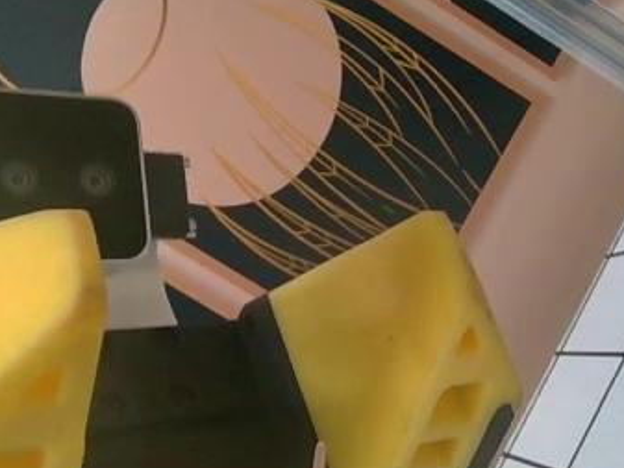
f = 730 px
Between pixel column 2, row 224 and pixel column 123, row 454, the one more in the foreground is pixel column 2, row 224.
Checking pixel column 460, row 295 against pixel column 243, row 202, the one with less depth is pixel column 460, row 295.
In the comparison between pixel column 450, row 444 and pixel column 195, row 169, the closer to the camera is pixel column 450, row 444.
